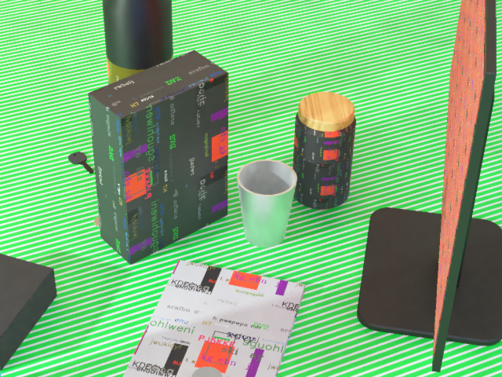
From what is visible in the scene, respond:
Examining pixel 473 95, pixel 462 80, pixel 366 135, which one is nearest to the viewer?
pixel 473 95

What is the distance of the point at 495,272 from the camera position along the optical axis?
1306mm

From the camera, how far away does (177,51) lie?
67.44 inches

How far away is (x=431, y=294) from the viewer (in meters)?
1.274

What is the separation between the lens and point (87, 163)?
147.7cm

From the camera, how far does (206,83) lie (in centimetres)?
124.5

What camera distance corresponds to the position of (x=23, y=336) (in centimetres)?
121.3

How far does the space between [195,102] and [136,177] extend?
111 mm

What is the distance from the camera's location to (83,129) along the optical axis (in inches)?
60.61

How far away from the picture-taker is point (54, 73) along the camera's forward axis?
165.5 cm

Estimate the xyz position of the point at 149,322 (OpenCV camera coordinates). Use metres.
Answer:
(-0.116, 0.153, 1.229)

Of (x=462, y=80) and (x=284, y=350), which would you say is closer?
(x=462, y=80)

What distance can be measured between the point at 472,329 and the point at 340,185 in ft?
0.870

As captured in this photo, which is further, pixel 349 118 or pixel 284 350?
pixel 349 118

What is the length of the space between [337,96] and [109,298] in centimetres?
38.3

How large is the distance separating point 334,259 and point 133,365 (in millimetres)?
299

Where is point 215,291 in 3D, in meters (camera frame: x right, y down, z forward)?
(-0.042, 0.122, 1.270)
